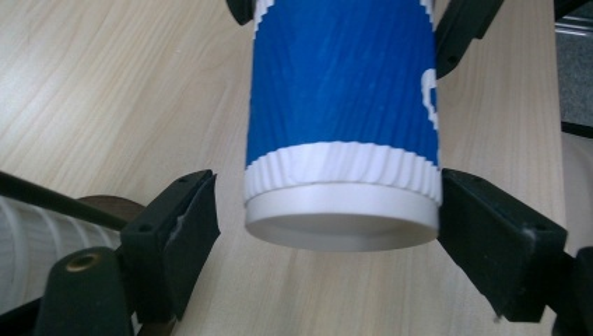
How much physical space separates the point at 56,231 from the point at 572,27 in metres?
1.43

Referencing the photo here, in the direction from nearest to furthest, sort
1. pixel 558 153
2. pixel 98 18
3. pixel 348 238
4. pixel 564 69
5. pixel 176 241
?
pixel 176 241
pixel 348 238
pixel 558 153
pixel 98 18
pixel 564 69

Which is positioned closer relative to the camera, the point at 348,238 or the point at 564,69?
the point at 348,238

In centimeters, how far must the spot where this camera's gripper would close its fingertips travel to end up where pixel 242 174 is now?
9.5

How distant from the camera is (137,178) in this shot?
7.81 inches

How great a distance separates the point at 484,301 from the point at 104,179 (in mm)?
241

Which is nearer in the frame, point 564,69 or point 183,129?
point 183,129

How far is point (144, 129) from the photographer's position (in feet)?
0.70

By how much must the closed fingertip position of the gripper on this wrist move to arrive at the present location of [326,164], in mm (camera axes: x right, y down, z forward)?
(-2, -8, -41)

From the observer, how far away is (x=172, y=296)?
0.222ft

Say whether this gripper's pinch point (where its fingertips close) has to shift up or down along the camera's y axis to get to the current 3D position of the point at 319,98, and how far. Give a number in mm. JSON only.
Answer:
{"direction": "up", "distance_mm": 25}

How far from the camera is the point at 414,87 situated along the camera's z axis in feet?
0.27

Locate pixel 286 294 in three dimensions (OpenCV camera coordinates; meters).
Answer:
(-0.006, 0.071, 0.169)

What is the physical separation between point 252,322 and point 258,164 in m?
0.12

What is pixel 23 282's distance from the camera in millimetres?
90

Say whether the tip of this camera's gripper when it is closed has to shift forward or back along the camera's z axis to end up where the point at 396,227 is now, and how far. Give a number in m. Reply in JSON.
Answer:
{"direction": "back", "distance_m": 0.032}

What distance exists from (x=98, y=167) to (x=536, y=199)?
280 millimetres

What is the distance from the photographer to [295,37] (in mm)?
86

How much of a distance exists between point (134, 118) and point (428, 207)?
0.21 m

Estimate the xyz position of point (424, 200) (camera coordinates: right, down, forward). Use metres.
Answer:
(0.033, 0.008, 0.078)

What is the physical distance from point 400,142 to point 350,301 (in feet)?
0.40

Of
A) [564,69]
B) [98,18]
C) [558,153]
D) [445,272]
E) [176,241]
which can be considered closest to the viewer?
[176,241]

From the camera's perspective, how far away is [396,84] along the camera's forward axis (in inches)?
3.15

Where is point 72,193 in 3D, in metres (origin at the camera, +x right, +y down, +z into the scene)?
(-0.147, 0.017, 0.196)

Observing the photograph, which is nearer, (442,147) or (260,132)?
(260,132)

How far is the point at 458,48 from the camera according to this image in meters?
0.11

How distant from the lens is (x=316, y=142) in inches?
2.95
